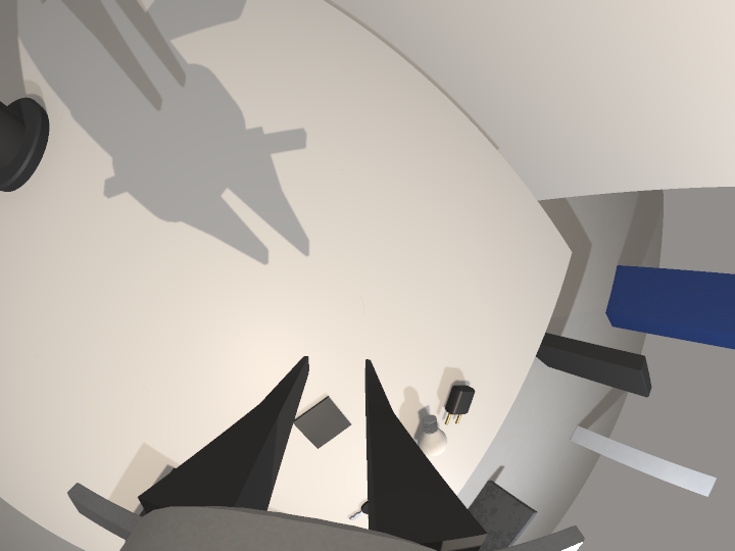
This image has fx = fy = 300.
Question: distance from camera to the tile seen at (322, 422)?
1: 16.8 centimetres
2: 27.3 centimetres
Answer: 2

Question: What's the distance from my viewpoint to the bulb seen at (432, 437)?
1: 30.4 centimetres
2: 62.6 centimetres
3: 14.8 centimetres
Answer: 1

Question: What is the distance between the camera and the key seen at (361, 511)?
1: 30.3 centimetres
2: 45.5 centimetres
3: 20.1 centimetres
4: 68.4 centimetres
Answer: 1

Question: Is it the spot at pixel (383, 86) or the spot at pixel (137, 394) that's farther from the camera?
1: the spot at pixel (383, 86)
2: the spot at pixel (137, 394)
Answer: 1

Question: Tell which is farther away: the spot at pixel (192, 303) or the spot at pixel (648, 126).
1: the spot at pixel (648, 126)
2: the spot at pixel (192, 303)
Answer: 1

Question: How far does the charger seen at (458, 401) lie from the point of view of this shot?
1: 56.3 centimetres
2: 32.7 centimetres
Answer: 2

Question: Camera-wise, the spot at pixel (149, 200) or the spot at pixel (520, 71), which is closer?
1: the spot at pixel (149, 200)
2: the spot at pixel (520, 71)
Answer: 1

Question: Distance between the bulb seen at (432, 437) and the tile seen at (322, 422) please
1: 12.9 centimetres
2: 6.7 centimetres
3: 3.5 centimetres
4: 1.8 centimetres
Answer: 1

